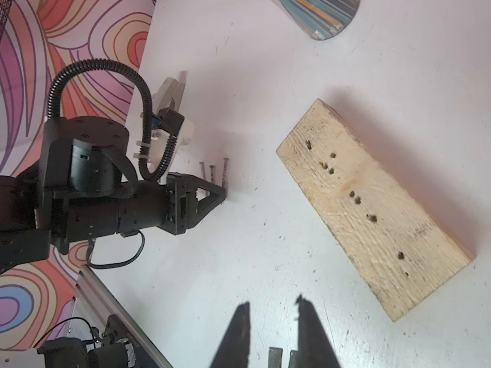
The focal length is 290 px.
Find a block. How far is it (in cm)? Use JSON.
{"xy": [371, 205], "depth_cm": 27.3}
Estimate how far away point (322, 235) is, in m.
0.342
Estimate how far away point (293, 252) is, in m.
0.362
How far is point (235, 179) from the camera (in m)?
0.452
